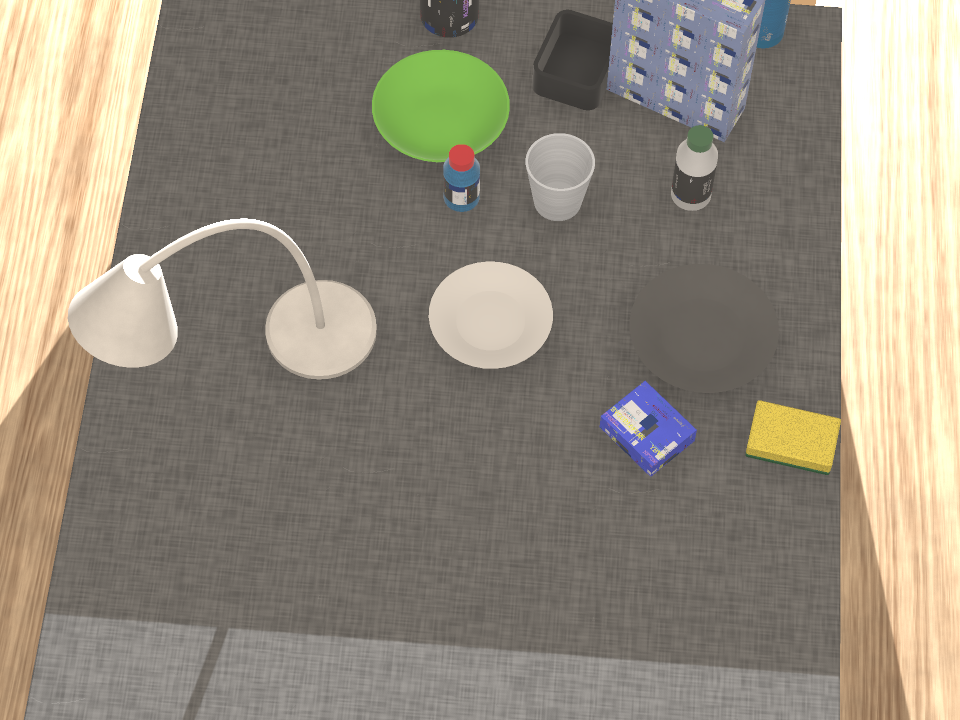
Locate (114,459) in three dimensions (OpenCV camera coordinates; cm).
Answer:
(-41.2, 11.2, 249.3)

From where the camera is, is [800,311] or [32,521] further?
[32,521]

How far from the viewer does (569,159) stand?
104.00 inches

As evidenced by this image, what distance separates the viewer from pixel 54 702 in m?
2.35

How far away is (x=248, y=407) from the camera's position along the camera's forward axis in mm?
2527

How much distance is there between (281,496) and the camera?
247.2 centimetres

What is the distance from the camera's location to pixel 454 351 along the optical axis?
100.26 inches

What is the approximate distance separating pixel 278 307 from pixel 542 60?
0.47m

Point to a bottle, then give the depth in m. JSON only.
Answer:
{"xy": [694, 169], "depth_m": 2.587}

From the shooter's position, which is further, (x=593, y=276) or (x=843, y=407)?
(x=843, y=407)

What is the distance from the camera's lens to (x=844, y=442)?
10.600 feet

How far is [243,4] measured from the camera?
281.0 centimetres

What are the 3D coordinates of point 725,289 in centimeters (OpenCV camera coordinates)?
(28.8, -8.3, 259.5)

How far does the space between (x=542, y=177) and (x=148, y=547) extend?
652 millimetres

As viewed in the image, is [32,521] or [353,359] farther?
[32,521]

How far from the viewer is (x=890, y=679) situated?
3.05 m

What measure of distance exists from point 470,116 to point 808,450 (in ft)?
1.99

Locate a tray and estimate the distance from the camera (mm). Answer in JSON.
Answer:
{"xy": [574, 60], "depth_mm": 2767}

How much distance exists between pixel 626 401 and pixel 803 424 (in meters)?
0.20
